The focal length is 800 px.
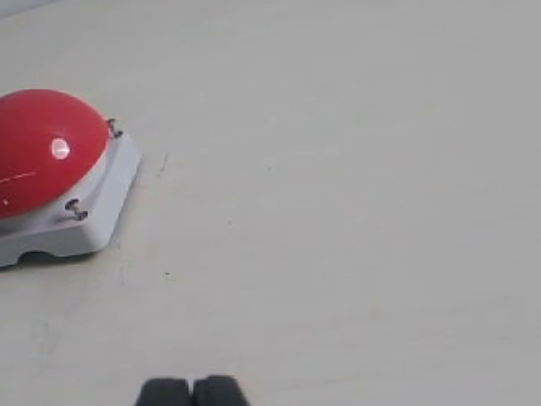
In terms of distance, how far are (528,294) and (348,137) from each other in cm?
14.2

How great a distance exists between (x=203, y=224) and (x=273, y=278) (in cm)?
6.1

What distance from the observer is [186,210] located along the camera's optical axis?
0.430 metres

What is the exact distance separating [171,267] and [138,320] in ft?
0.113

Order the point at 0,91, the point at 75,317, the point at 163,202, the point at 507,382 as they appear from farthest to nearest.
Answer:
the point at 0,91, the point at 163,202, the point at 75,317, the point at 507,382

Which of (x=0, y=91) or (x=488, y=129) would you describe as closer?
(x=488, y=129)

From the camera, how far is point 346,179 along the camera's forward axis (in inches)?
16.13

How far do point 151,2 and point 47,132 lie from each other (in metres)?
0.265

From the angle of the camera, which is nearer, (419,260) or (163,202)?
(419,260)

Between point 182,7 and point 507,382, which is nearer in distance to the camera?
point 507,382

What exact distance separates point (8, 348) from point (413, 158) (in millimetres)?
223

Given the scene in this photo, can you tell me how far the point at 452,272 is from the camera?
0.346 meters

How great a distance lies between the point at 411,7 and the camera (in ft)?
1.680

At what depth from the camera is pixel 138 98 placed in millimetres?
535

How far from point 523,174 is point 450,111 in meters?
0.063

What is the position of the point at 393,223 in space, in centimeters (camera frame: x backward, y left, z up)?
(-37.7, -5.6, -0.9)

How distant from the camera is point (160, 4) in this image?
633 mm

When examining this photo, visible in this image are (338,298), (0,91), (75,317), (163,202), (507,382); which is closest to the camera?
(507,382)

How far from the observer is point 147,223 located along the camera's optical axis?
43.2 cm

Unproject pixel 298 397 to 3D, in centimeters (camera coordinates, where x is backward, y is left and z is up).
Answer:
(-32.1, -1.1, -7.7)

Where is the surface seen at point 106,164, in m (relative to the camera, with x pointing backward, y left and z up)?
(-0.438, 0.091, 0.021)

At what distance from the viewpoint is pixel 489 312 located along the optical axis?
0.326 meters

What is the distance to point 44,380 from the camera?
1.207 ft
